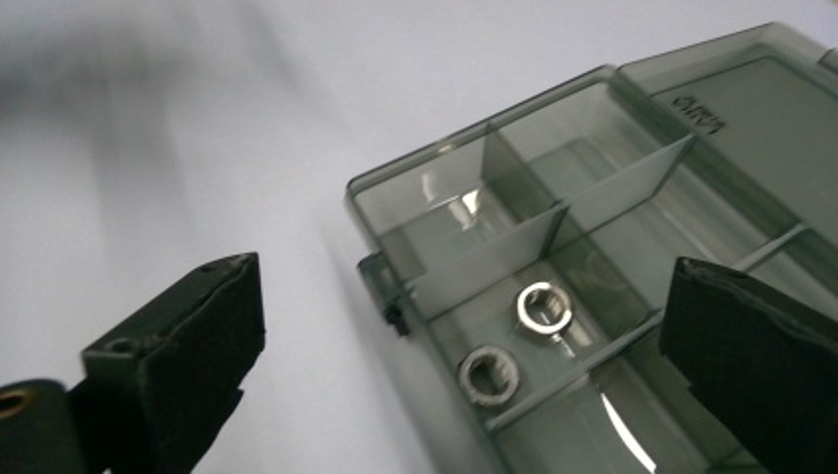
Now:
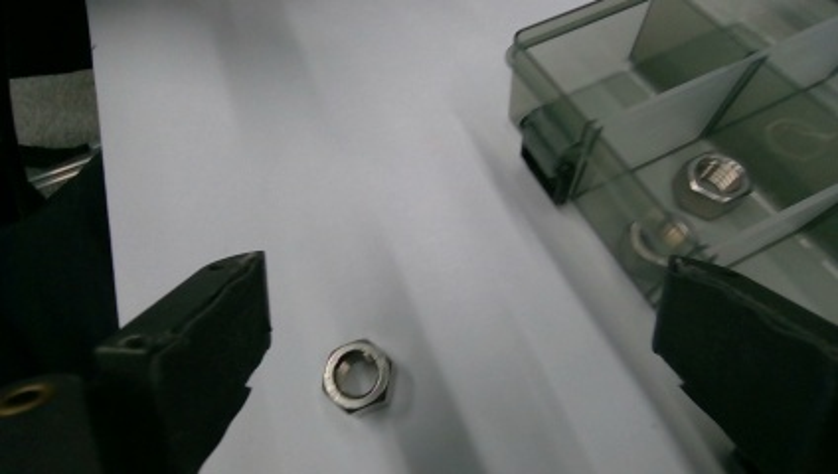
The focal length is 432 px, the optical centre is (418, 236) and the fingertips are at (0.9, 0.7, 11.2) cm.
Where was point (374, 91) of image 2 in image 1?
[245, 210]
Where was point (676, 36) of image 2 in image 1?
[508, 169]
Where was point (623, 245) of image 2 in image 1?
[453, 384]
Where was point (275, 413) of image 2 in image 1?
out of view
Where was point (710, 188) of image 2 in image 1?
[538, 317]
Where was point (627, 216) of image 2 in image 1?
[451, 359]
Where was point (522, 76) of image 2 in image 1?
[354, 223]
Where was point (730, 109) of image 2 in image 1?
[555, 239]
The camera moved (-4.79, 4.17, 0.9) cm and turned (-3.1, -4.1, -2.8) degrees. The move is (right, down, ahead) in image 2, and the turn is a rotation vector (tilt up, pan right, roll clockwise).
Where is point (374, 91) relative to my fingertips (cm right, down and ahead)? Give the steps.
Match in image 1: (245, 210)
Lens distortion: small
With the camera's turn undone = (245, 210) rotated by (3.1, 4.1, 2.8) degrees = (281, 180)
Disparity in x = 281 - 374 = -93 px
Pixels from centre = 281 - 418 = -137 px
Depth = (focal length * move right - pixels from centre * move ahead) / disparity = (432 * (-4.79) - (-137) * 0.9) / (-93) = (-2069.28 - (-123.3)) / (-93) = -1945.98 / (-93) = 20.9 cm
Right of the camera = (x - centre x) * depth / focal length = (374 - 418) * 20.9 / 432 = -2.1 cm
Down from the camera = (y - centre y) * depth / focal length = (91 - 236) * 20.9 / 432 = -7.0 cm
From the fingertips = (right, down, depth) - fingertips = (-2.1, -7.0, 20.9) - (0.9, 0.7, 11.2) = (-3.0, -7.7, 9.7) cm
Between the fingers? no
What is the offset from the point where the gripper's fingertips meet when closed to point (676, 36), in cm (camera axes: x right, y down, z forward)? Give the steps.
Match in image 1: (508, 169)
Lens distortion: small
With the camera's turn undone = (508, 169) rotated by (3.1, 4.1, 2.8) degrees = (546, 149)
Disparity in x = 546 - 676 = -130 px
Pixels from centre = 546 - 418 = 128 px
Depth = (focal length * move right - pixels from centre * move ahead) / disparity = (432 * (-4.79) - 128 * 0.9) / (-130) = (-2069.28 - 115.2) / (-130) = -2184.48 / (-130) = 16.8 cm
Right of the camera ~ 10.2 cm
Down from the camera ~ -7.9 cm
From the fingertips = (right, down, depth) - fingertips = (10.2, -7.9, 16.8) - (0.9, 0.7, 11.2) = (9.3, -8.6, 5.6) cm
Between the fingers? no
